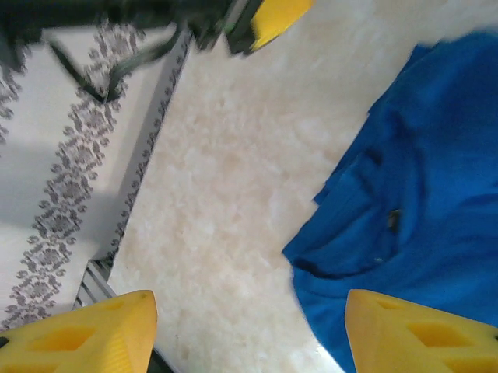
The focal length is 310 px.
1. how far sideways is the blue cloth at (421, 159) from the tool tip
right by 5.1in
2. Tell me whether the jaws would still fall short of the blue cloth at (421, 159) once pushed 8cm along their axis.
yes
